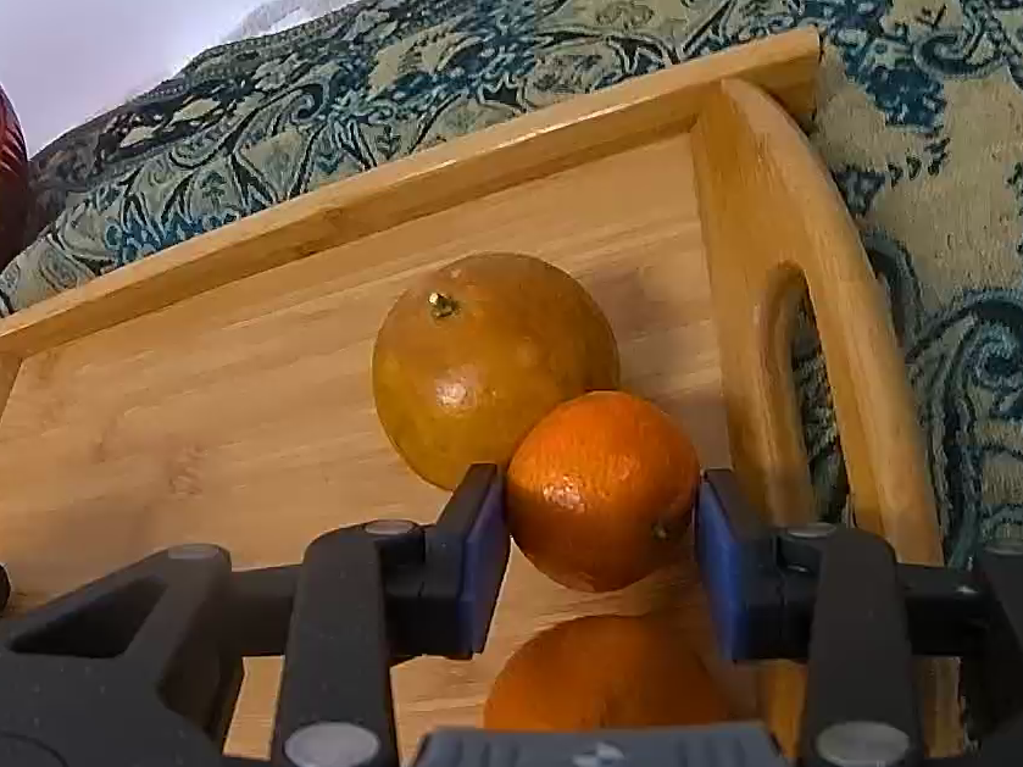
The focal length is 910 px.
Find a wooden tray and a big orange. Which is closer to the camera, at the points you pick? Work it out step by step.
Wooden tray: pixel (182, 400), depth ~ 27.5 cm
Big orange: pixel (601, 482), depth ~ 13.3 cm
Compare the depths: 13.3 < 27.5
Closer: big orange
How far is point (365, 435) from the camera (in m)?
0.234
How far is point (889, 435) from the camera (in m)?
0.145
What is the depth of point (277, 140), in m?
0.350
